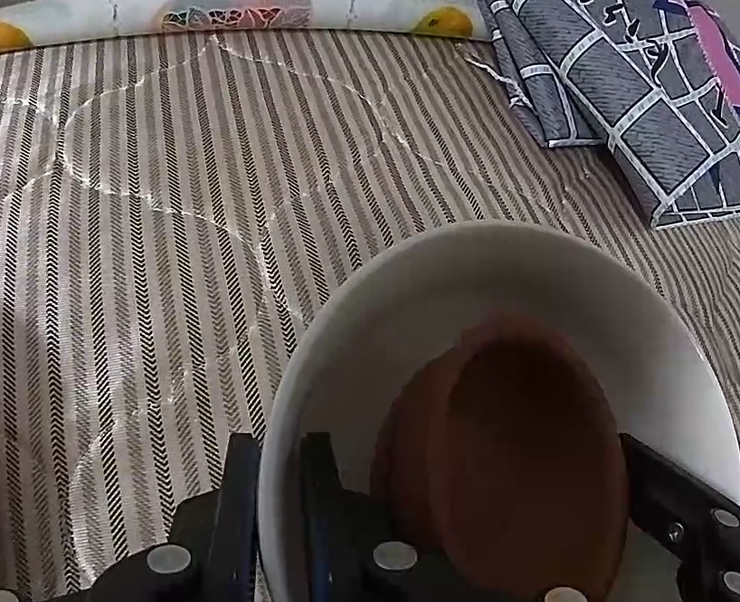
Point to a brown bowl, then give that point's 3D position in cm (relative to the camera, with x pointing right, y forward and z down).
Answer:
(521,458), at (3.9, 13.1, 3.9)

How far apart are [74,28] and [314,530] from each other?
258 mm

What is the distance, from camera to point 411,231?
0.226 m

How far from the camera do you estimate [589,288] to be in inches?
5.45

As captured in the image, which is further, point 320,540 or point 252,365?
point 252,365

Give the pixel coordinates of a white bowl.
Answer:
(476, 268)

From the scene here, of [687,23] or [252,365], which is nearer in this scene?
[252,365]

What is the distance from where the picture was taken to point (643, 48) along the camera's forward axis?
305 mm

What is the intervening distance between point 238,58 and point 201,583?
25.1cm

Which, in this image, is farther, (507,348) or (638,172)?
(638,172)

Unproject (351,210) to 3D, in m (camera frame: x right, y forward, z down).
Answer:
(-0.007, 0.223, -0.036)

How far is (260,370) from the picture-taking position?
0.179 metres

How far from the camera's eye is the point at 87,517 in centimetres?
13.8

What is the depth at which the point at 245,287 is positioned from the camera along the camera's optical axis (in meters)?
0.192

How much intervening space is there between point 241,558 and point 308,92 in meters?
0.227

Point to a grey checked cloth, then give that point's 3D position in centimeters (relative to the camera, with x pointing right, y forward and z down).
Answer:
[639, 87], at (13.9, 24.2, -10.5)

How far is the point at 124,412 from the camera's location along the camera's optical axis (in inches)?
6.21

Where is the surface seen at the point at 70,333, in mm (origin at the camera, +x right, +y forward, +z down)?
(-98, 164, 11)

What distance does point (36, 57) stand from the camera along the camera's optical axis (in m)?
0.222

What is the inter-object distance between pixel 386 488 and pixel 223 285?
110mm
